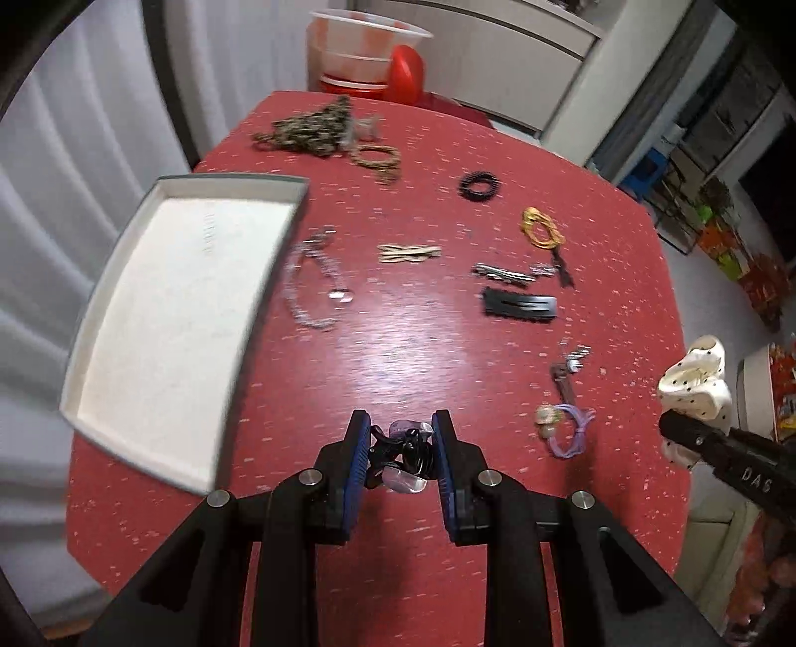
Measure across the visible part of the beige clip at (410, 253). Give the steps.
Real size ≈ 6.1 cm
Edge pixels: (379, 253), (441, 253)
Size in the image = 441 - 379 = 62 px
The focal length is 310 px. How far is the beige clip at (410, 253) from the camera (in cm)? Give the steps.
Distance from the camera = focal length * real size / size in the image = 310 * 6.1 / 62 = 30.5 cm
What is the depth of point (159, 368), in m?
0.21
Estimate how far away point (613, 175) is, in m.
1.20
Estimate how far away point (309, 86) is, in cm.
82.7
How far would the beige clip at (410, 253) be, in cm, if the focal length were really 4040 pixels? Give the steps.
Distance from the camera = focal length * real size / size in the image = 4040 * 6.1 / 62 = 397.5 cm
